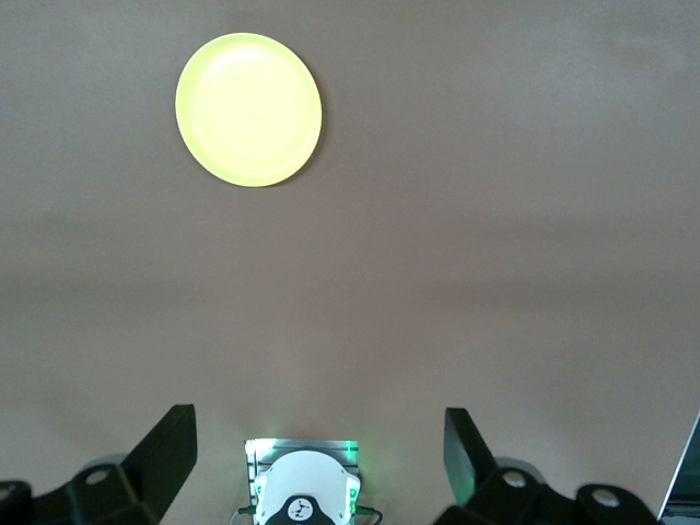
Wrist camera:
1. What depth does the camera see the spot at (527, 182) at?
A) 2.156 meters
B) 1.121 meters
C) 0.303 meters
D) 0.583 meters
D)
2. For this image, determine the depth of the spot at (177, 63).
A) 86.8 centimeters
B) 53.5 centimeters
B)
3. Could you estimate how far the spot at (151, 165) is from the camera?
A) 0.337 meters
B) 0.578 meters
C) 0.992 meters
B)
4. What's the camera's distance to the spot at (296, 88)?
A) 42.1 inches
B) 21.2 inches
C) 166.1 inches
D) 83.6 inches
B)
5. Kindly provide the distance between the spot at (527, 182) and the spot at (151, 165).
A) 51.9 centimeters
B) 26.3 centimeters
A)
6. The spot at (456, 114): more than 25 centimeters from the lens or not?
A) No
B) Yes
B)
